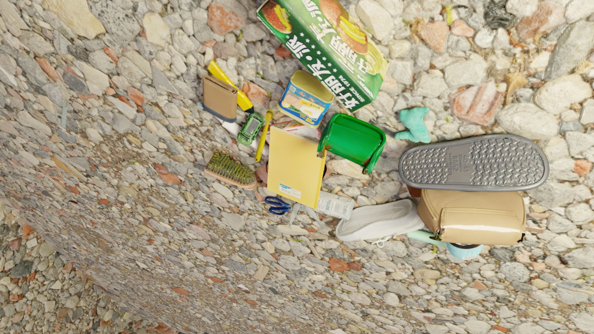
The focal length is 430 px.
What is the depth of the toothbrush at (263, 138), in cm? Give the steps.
Edges: (270, 109), (256, 161)
Actual size across the view ≈ 12.9 cm
Apparent size = sqrt((270 - 256)^2 + (161 - 109)^2) = 54 px
Depth = focal length * actual size / apparent size = 430 * 12.9 / 54 = 102.7 cm
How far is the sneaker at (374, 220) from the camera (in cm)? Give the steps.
Edges: (335, 234), (421, 218)
Actual size across the view ≈ 22.5 cm
Apparent size = sqrt((421 - 335)^2 + (234 - 218)^2) = 87 px
Depth = focal length * actual size / apparent size = 430 * 22.5 / 87 = 111.2 cm
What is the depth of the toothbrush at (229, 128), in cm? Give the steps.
Edges: (197, 104), (268, 151)
Actual size across the view ≈ 21.4 cm
Apparent size = sqrt((268 - 197)^2 + (151 - 104)^2) = 85 px
Depth = focal length * actual size / apparent size = 430 * 21.4 / 85 = 108.3 cm
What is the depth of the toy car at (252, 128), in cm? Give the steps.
Edges: (259, 114), (242, 144)
Actual size across the view ≈ 8.3 cm
Apparent size = sqrt((259 - 242)^2 + (144 - 114)^2) = 34 px
Depth = focal length * actual size / apparent size = 430 * 8.3 / 34 = 105.0 cm
